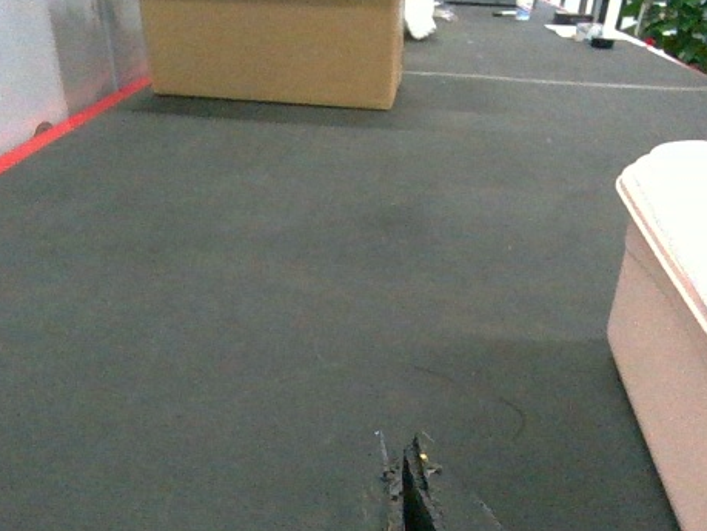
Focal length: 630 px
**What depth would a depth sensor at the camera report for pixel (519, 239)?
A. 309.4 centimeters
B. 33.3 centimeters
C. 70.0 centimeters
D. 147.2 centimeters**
C

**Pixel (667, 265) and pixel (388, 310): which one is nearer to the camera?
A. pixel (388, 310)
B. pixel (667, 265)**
B

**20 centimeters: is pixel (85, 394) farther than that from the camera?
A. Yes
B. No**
A

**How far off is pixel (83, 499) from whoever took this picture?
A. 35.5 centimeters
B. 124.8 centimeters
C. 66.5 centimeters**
A

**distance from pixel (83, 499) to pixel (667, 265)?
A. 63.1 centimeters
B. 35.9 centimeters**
B

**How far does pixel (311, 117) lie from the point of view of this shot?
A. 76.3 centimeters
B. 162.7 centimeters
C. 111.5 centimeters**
C

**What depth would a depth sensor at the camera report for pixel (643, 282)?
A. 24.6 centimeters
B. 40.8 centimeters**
B

